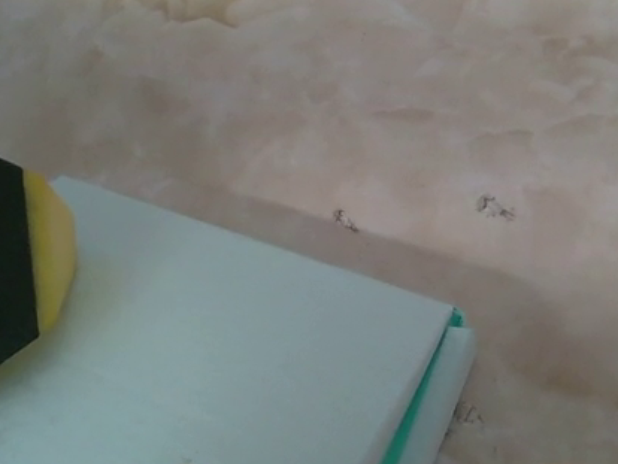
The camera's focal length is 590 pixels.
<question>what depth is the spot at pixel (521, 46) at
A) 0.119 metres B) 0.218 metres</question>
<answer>B</answer>
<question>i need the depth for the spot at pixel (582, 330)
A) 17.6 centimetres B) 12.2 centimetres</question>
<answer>A</answer>
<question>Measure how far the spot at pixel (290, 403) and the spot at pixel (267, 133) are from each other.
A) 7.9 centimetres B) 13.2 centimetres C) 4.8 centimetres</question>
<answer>B</answer>
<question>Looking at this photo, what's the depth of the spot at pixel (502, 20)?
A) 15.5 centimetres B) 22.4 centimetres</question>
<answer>B</answer>
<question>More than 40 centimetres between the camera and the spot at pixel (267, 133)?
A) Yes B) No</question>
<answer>B</answer>
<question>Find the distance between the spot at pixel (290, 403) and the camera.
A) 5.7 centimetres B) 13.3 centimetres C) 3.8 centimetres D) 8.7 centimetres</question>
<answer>B</answer>
